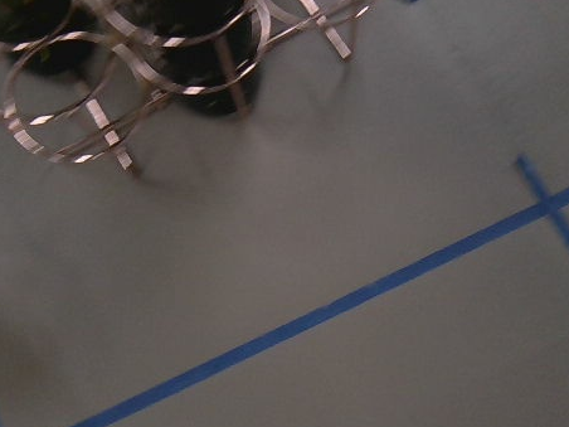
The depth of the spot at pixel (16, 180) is 41.3 centimeters.
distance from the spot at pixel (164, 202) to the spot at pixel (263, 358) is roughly 12.8 centimeters
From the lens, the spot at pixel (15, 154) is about 41.8 centimeters away.
